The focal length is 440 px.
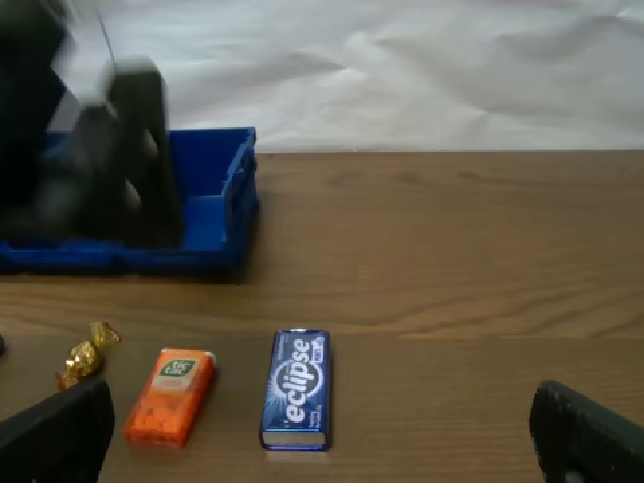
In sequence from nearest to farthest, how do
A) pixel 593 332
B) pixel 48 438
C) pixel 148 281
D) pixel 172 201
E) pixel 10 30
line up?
pixel 48 438 < pixel 10 30 < pixel 172 201 < pixel 593 332 < pixel 148 281

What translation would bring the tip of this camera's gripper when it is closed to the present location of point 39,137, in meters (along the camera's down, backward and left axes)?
(-0.064, -0.039, 0.090)

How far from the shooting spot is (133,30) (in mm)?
530

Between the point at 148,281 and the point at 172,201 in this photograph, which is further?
the point at 148,281

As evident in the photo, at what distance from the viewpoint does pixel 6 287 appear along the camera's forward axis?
1.283 ft

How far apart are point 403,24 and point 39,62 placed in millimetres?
464

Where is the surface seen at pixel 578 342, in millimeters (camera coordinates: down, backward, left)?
(74, -318, -188)

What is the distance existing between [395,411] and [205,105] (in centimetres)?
46.0

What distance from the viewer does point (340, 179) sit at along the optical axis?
0.544 meters

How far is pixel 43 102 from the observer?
13.9cm

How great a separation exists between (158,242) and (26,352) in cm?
22.8

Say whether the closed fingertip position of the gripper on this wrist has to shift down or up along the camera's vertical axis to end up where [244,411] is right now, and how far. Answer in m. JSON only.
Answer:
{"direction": "down", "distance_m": 0.077}

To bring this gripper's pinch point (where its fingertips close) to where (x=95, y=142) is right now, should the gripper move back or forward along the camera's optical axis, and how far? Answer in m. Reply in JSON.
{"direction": "forward", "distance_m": 0.038}

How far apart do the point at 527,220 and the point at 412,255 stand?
14.2 centimetres

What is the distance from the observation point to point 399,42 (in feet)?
1.723

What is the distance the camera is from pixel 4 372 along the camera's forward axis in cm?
31.2

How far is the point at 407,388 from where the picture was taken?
0.954 ft

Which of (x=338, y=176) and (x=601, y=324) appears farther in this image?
(x=338, y=176)

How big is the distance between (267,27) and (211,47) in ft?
0.243

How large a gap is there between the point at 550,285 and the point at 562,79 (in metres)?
0.311

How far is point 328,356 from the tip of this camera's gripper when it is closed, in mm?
193

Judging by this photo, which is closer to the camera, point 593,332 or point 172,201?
point 172,201

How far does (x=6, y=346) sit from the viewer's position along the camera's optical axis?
333 millimetres

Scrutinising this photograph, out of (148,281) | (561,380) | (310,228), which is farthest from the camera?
(310,228)

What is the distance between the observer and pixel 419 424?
26.9cm

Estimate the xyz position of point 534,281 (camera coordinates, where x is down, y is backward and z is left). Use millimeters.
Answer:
(34, -377, -184)

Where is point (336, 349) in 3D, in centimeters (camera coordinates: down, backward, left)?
(7.9, -32.1, -1.0)
